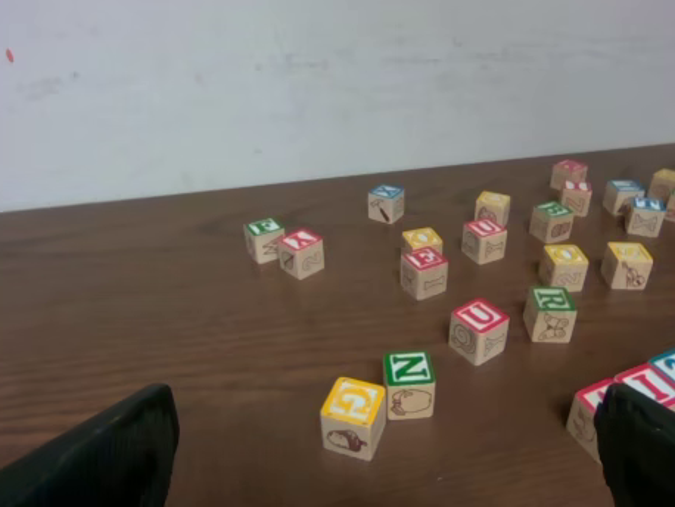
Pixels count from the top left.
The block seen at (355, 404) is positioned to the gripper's left.
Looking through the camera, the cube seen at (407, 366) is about 29 cm away.
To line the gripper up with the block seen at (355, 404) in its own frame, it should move 2 cm to the left and 13 cm down.
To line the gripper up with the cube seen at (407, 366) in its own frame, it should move 1 cm to the right and 13 cm down.
